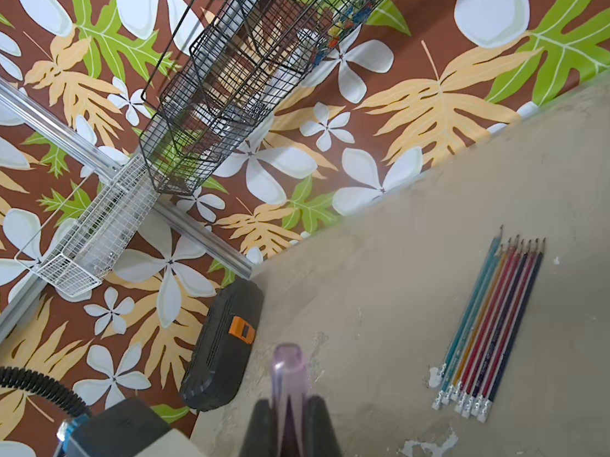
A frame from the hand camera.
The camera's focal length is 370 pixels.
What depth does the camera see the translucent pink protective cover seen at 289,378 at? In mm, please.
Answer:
96 mm.
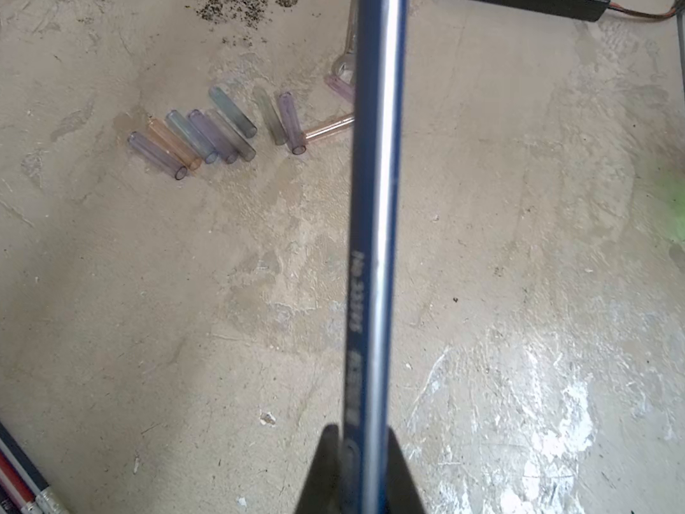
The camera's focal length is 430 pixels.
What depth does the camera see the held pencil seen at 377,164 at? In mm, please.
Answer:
58 mm.
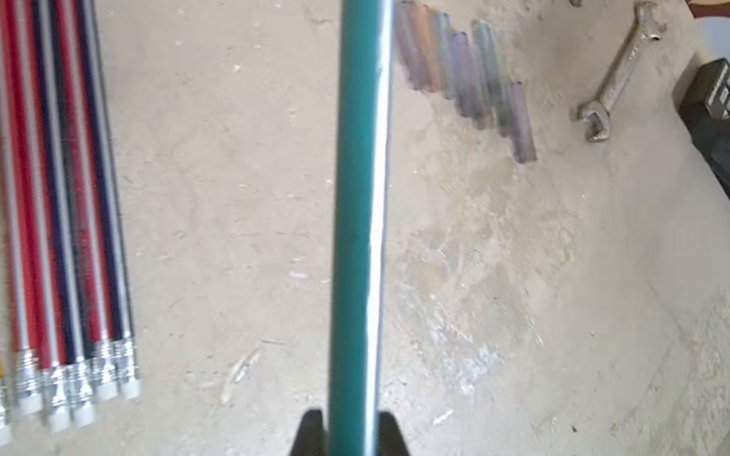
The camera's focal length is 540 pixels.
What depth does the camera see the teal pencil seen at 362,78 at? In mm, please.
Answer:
66 mm.
